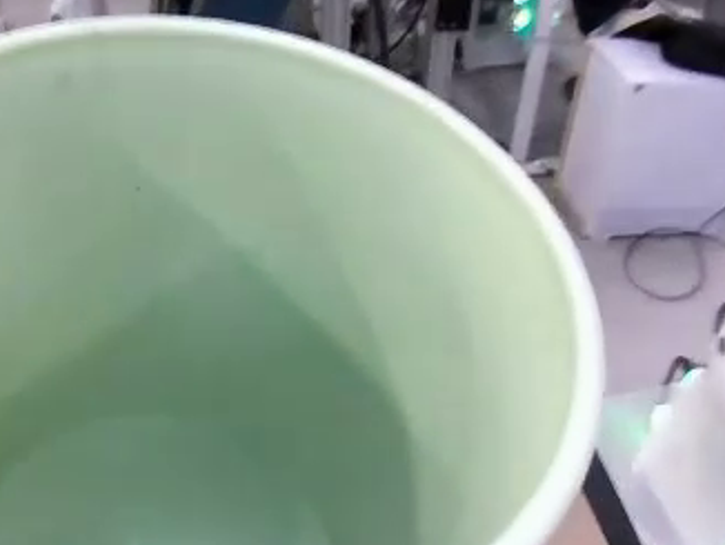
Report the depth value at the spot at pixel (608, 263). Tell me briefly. Depth: 2.12 m.
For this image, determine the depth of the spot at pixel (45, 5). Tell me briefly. The camera is 3.12 m from the spot at pixel (45, 5).
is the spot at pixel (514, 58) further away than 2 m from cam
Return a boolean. true
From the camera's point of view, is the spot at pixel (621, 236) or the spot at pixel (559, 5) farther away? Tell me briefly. The spot at pixel (559, 5) is more distant.
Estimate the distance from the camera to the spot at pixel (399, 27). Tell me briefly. About 2.13 m from the camera.
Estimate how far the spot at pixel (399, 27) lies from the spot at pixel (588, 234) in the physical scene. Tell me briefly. Estimated: 0.76 m.
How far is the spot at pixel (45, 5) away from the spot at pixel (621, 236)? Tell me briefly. Close to 2.47 m.
